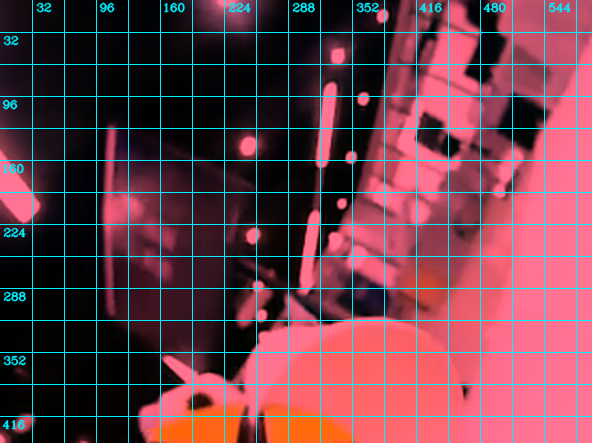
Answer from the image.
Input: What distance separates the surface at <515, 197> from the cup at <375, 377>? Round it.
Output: about 5.1m
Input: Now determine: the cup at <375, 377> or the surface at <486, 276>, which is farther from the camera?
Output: the surface at <486, 276>
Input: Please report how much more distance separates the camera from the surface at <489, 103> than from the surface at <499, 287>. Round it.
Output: about 0.8m
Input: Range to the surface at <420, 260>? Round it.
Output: about 5.4m
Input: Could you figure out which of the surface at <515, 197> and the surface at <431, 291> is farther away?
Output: the surface at <431, 291>
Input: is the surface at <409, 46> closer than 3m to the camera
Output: no
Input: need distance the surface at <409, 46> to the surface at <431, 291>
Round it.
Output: about 3.6m
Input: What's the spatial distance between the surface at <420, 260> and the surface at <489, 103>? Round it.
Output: about 2.4m
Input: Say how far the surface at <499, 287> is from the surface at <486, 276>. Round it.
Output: about 0.7m
